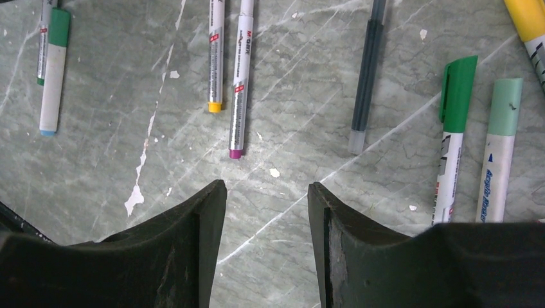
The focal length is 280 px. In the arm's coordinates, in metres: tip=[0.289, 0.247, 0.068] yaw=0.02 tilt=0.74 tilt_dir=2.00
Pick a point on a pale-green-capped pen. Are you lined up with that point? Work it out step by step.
Pale-green-capped pen: pixel (500, 147)
Where the gripper would land if it went straight down: (297, 162)
Offset right in the picture ≈ 0.117 m
Offset up in the picture ≈ 0.021 m
Picture right, in the arm's axes = (cos(yaw), sin(yaw)) = (cos(0.02), sin(0.02)) = (1.000, 0.020)
Picture up, in the arm's axes = (-sin(yaw), cos(yaw)) = (-0.020, 1.000)
Move = offset right × picture right + offset up × picture up = 0.117 × (1.000, 0.020) + 0.021 × (-0.020, 1.000) = (0.117, 0.023) m
New position = tip + move = (0.289, 0.247) + (0.117, 0.023) = (0.406, 0.270) m
Length of the move = √(0.117² + 0.023²) = 0.119 m
Lined up (within 0.02 m)? 0.119 ≥ 0.02, so no
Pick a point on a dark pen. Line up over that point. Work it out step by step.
Dark pen: pixel (367, 70)
Where the gripper would land if it went straight down: (297, 162)
Offset right in the picture ≈ 0.045 m
Offset up in the picture ≈ 0.063 m
Picture right, in the arm's axes = (cos(yaw), sin(yaw)) = (cos(0.02), sin(0.02)) = (1.000, 0.020)
Picture up, in the arm's axes = (-sin(yaw), cos(yaw)) = (-0.020, 1.000)
Move = offset right × picture right + offset up × picture up = 0.045 × (1.000, 0.020) + 0.063 × (-0.020, 1.000) = (0.044, 0.064) m
New position = tip + move = (0.289, 0.247) + (0.044, 0.064) = (0.333, 0.311) m
Length of the move = √(0.044² + 0.064²) = 0.078 m
Already lined up (within 0.02 m)? 0.078 ≥ 0.02, so no
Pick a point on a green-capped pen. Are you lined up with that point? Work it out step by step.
Green-capped pen: pixel (455, 128)
Where the gripper would land if it went straight down: (297, 162)
Offset right in the picture ≈ 0.095 m
Offset up in the picture ≈ 0.030 m
Picture right, in the arm's axes = (cos(yaw), sin(yaw)) = (cos(0.02), sin(0.02)) = (1.000, 0.020)
Picture up, in the arm's axes = (-sin(yaw), cos(yaw)) = (-0.020, 1.000)
Move = offset right × picture right + offset up × picture up = 0.095 × (1.000, 0.020) + 0.030 × (-0.020, 1.000) = (0.094, 0.032) m
New position = tip + move = (0.289, 0.247) + (0.094, 0.032) = (0.383, 0.279) m
Length of the move = √(0.094² + 0.032²) = 0.099 m
Lined up (within 0.02 m)? 0.099 ≥ 0.02, so no
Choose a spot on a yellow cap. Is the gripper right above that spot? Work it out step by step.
Yellow cap: pixel (530, 16)
Where the gripper would land if it went straight down: (297, 162)
Offset right in the picture ≈ 0.120 m
Offset up in the picture ≈ 0.087 m
Picture right, in the arm's axes = (cos(yaw), sin(yaw)) = (cos(0.02), sin(0.02)) = (1.000, 0.020)
Picture up, in the arm's axes = (-sin(yaw), cos(yaw)) = (-0.020, 1.000)
Move = offset right × picture right + offset up × picture up = 0.120 × (1.000, 0.020) + 0.087 × (-0.020, 1.000) = (0.118, 0.089) m
New position = tip + move = (0.289, 0.247) + (0.118, 0.089) = (0.407, 0.336) m
Length of the move = √(0.118² + 0.089²) = 0.148 m
Lined up (within 0.02 m)? 0.148 ≥ 0.02, so no
